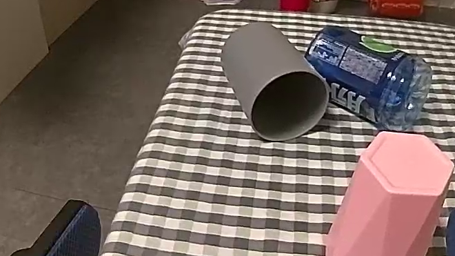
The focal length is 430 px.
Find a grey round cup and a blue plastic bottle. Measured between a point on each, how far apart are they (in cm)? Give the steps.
Grey round cup: pixel (281, 94), depth ≈ 40.4 cm
Blue plastic bottle: pixel (373, 78), depth ≈ 36.2 cm
Difference across the image ≈ 8.1 cm
Depth difference = 40.4 - 36.2 = 4.2 cm
Total distance = sqrt(difference across the image^2 + depth difference^2) = sqrt(8.1^2 + 4.2^2) = 9.1 cm
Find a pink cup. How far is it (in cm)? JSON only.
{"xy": [381, 234], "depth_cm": 21.2}
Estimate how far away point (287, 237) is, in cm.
28.4
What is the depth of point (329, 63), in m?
0.389
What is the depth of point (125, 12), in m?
1.787
